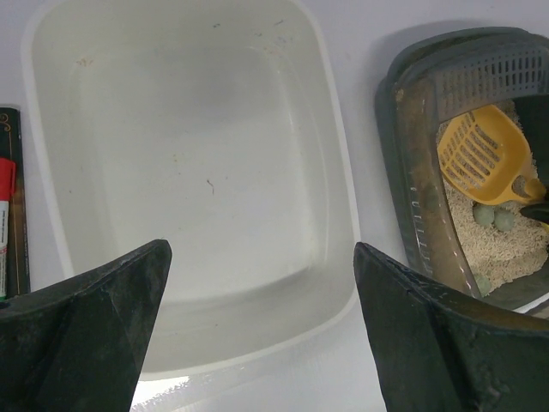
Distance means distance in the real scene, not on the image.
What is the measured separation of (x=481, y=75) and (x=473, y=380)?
1.395ft

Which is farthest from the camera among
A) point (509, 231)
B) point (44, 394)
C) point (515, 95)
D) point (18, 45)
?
point (509, 231)

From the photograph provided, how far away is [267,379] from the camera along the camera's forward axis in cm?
40.8

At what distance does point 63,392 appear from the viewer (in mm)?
77

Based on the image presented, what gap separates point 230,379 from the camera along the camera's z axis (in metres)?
0.396

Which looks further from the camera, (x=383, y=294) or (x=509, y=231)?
(x=509, y=231)

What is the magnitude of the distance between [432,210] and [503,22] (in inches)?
13.56

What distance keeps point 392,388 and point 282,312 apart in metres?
0.283

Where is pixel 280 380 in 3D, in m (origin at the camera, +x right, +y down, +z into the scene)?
(0.009, 0.213, 0.412)

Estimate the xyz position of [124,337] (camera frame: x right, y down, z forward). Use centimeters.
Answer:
(-4.8, 4.1, 10.7)

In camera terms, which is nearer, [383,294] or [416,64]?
[383,294]

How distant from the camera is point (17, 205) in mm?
331

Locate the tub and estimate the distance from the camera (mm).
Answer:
(190, 147), 380 mm

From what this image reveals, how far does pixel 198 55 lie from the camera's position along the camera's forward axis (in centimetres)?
38.1

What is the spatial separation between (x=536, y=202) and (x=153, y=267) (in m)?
0.515

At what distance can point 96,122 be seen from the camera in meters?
0.355

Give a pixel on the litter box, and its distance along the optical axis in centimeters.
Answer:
(390,147), 42.3 centimeters

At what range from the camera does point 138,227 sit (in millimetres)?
367

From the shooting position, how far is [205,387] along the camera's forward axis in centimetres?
38.8
